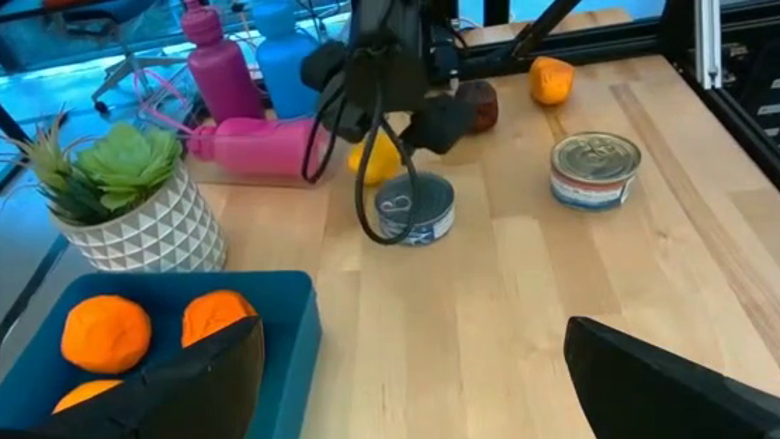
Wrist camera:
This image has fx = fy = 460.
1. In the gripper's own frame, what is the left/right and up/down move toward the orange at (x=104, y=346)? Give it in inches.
left: 9.8 and down: 6.4
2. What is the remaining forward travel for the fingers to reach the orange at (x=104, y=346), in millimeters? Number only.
261
